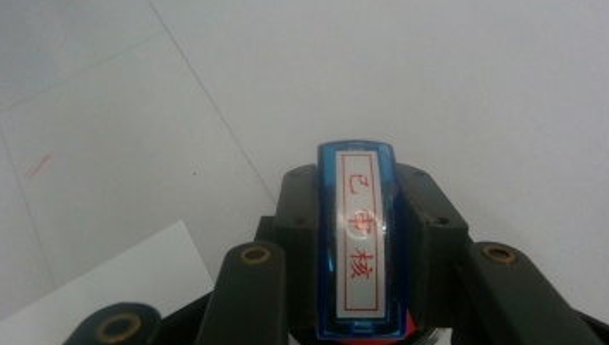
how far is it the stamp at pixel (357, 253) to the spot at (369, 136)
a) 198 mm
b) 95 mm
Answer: b) 95 mm
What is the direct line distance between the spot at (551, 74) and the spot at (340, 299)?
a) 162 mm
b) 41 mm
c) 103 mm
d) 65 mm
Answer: a) 162 mm
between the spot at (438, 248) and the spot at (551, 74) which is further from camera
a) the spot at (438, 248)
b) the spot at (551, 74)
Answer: b) the spot at (551, 74)
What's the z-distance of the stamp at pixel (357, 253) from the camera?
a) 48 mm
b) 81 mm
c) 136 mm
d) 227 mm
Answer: b) 81 mm
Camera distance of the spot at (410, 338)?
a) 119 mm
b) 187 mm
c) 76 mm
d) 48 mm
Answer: a) 119 mm
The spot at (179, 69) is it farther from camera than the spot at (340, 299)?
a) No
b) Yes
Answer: b) Yes
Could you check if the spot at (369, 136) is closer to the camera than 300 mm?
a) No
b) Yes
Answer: b) Yes
